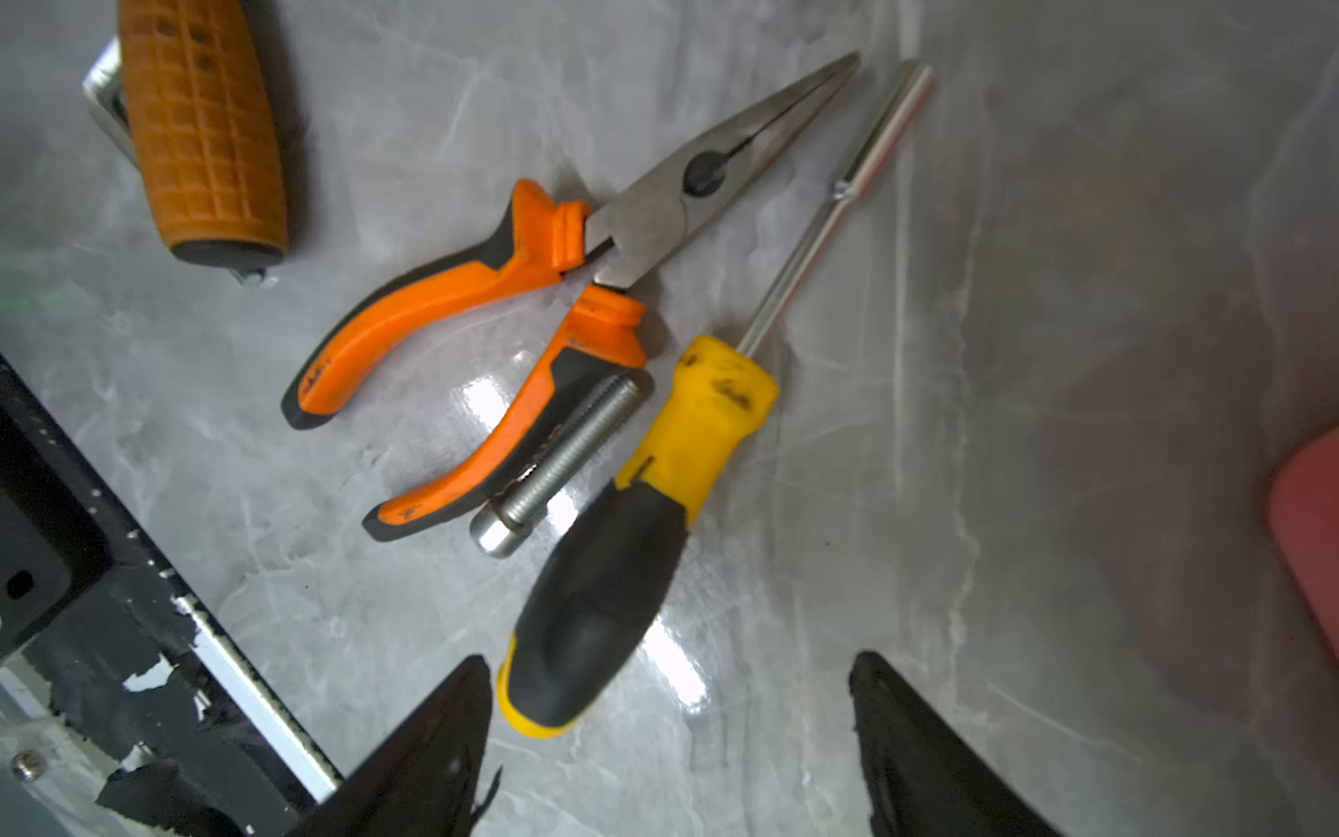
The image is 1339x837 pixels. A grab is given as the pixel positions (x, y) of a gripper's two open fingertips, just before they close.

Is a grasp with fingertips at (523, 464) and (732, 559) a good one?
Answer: Yes

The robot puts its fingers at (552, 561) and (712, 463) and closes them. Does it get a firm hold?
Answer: No

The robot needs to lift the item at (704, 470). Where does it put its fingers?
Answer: [[562, 453], [713, 557]]

